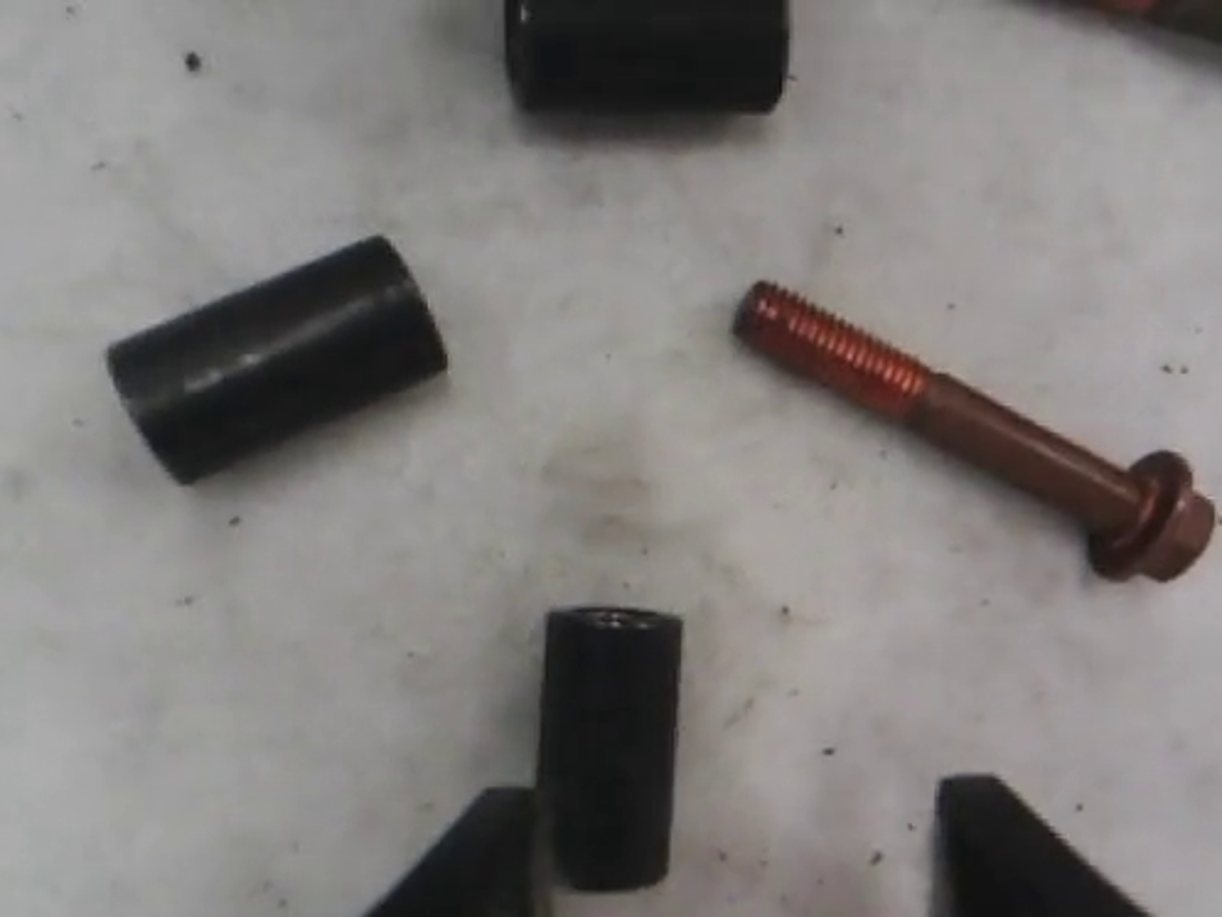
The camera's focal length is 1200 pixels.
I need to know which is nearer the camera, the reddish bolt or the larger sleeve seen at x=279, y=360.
larger sleeve
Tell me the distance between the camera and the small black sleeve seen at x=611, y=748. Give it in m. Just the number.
0.146
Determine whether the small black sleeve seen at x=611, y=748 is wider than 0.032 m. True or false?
False
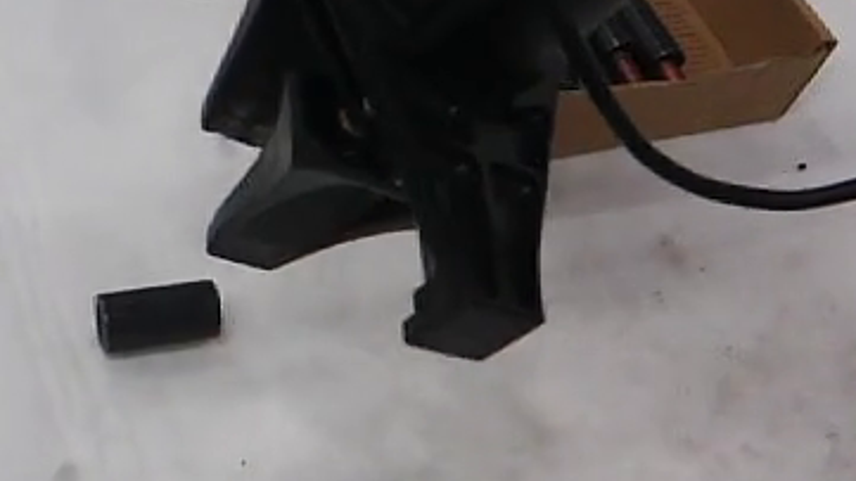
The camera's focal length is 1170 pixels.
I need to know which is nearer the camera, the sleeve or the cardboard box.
sleeve
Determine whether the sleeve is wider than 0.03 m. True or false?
False
